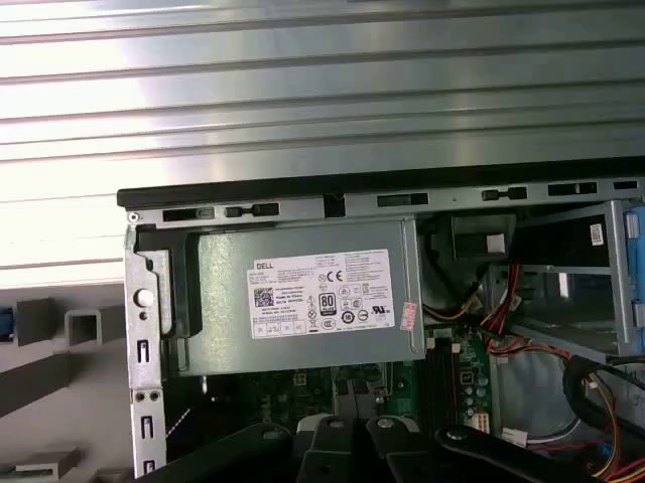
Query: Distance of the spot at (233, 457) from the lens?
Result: 96 mm
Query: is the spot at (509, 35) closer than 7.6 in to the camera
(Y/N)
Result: N
